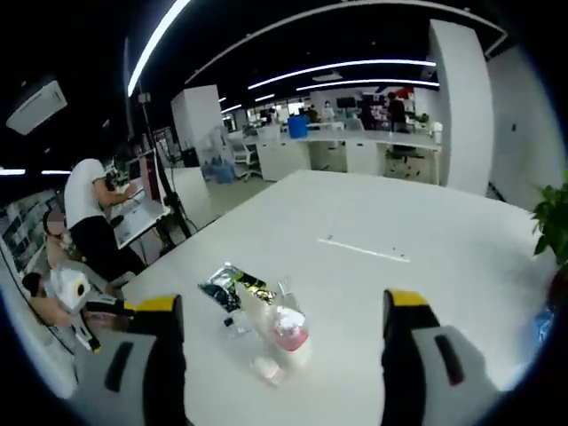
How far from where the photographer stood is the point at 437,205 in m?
0.56

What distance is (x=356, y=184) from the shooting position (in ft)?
2.82

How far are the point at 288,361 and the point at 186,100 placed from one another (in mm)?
4850

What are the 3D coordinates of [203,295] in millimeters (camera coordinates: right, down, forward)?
(-204, 217, 420)

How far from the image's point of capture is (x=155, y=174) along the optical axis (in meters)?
0.57

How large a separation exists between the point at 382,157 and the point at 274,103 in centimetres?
396.4

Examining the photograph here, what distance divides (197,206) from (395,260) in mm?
2129

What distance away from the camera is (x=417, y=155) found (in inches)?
94.33

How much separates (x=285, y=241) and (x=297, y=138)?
2.53m

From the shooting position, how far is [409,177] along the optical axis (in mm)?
2554

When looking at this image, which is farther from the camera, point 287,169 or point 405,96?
point 405,96

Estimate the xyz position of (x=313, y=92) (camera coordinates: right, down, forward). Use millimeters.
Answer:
(934, -3528, 4659)

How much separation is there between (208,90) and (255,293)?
5011 millimetres

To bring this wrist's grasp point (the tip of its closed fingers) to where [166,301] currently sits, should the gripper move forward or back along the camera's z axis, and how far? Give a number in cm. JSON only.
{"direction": "back", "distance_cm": 4.6}

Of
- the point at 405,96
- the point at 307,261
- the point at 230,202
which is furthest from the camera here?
the point at 405,96

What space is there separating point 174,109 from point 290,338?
17.496ft

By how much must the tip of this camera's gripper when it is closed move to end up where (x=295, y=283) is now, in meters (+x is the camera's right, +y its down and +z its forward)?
(0.019, 0.116, 0.292)

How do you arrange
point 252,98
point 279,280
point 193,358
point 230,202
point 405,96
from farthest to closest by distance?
1. point 252,98
2. point 405,96
3. point 230,202
4. point 279,280
5. point 193,358

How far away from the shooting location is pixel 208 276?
480mm

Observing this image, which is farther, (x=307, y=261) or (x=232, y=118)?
(x=232, y=118)

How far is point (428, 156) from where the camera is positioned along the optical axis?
2.28 meters

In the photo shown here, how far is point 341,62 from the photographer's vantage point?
3166 mm

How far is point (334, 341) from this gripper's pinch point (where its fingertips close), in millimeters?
249

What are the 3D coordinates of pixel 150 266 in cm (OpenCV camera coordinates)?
(-49.0, 20.5, 54.4)

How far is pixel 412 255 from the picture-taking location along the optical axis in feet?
1.32

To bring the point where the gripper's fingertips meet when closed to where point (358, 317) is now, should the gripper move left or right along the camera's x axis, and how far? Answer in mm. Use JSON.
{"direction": "right", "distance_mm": 140}

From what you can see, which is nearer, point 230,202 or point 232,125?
point 230,202
